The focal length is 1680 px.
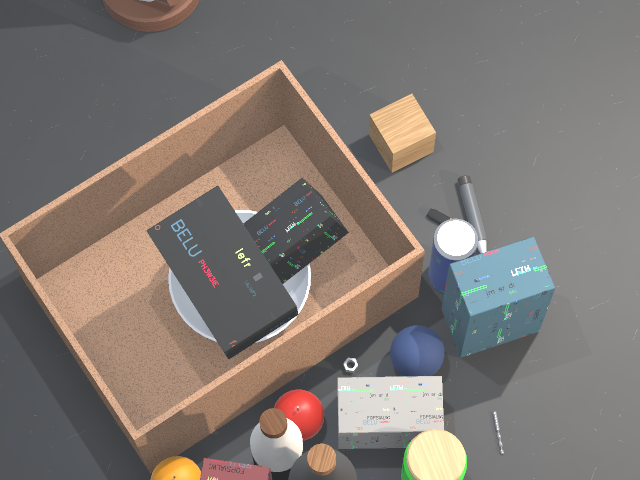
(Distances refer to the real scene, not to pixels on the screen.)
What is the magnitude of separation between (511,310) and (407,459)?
0.21 m

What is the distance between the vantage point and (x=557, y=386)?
207.4 centimetres

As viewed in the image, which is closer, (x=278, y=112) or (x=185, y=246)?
(x=185, y=246)

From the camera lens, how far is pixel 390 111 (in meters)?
2.14

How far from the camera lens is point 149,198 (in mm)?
2131

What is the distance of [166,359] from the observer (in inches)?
82.23

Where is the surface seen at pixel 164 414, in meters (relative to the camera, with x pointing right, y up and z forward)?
(-0.175, -0.197, 1.892)

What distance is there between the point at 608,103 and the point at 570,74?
6.4 cm

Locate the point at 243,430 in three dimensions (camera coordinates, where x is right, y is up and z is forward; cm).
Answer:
(-9.4, -23.4, 205.9)

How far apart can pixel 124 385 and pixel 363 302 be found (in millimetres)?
326

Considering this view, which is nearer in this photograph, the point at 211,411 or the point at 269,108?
the point at 211,411

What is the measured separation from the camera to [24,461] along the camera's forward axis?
6.721 ft

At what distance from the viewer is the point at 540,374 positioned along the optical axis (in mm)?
2080

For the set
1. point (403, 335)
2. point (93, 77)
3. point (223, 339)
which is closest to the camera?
point (223, 339)

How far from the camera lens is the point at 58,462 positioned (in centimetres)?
204.8

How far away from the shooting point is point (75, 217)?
204.3cm

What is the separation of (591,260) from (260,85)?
1.563ft
